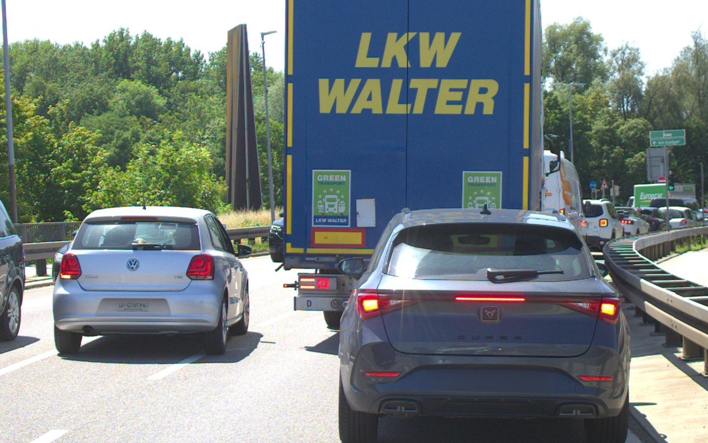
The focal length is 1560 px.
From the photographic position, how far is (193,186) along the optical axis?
4924cm

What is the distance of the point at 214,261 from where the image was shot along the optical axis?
48.6 ft

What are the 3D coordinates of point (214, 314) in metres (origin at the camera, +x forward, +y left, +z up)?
(14.81, 1.32, -0.88)

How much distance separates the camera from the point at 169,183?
48.1m

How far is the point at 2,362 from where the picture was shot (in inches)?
559

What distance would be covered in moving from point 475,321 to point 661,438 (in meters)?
1.86

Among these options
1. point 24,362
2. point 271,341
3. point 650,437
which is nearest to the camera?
point 650,437

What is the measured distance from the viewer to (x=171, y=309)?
14.5 m

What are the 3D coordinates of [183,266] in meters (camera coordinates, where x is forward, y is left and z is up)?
(14.66, 1.61, -0.42)

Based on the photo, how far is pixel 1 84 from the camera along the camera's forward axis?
40353 millimetres

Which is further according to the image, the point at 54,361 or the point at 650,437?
the point at 54,361

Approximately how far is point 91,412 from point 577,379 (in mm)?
3910

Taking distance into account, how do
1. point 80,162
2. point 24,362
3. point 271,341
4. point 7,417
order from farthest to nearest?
point 80,162 → point 271,341 → point 24,362 → point 7,417

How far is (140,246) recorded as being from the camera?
1457 cm

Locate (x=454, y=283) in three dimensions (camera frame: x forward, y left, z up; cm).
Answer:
(862, -56, -34)

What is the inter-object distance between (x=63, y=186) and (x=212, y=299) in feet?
121

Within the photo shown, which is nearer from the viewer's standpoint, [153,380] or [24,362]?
[153,380]

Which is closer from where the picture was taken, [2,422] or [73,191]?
[2,422]

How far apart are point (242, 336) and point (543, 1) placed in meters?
4.77

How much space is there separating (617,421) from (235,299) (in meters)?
6.97

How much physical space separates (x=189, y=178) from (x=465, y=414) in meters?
40.8

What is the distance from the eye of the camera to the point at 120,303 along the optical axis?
47.8ft

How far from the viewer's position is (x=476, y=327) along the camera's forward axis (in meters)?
8.60
